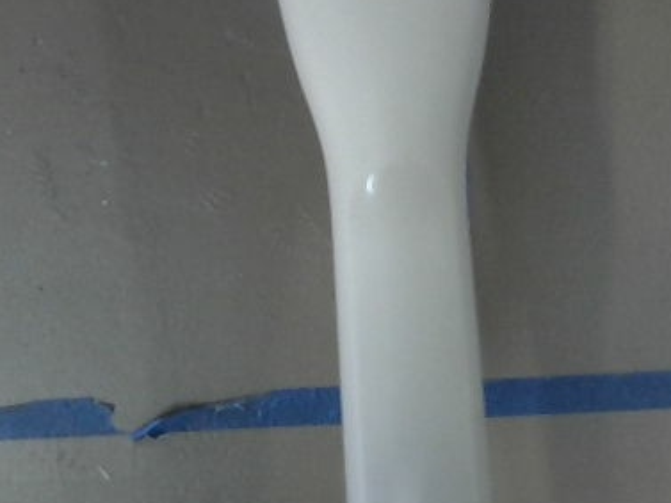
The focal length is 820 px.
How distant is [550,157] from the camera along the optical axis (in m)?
0.190

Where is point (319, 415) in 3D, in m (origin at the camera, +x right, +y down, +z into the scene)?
(-0.004, 0.040, 0.203)

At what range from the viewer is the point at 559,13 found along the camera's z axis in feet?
0.604

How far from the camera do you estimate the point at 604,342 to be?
7.81 inches

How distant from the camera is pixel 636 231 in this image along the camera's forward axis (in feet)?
0.634

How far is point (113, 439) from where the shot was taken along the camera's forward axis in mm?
205

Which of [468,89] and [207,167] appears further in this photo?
[207,167]

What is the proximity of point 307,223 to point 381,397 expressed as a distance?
72mm

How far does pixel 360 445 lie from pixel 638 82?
0.111 metres

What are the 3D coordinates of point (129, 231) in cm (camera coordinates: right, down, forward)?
(-4.8, -0.5, 19.5)

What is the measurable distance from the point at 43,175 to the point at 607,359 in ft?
0.464

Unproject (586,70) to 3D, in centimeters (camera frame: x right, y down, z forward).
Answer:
(5.7, -4.1, 18.6)

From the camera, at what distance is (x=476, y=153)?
0.191 m

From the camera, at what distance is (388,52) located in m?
0.131

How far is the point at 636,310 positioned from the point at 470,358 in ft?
0.269

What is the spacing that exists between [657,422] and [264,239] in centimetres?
10.8

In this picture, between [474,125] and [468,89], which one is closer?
[468,89]

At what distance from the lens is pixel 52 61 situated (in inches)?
7.43

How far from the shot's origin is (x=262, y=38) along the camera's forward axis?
186 millimetres

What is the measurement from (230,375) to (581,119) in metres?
0.103

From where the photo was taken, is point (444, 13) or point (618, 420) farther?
point (618, 420)
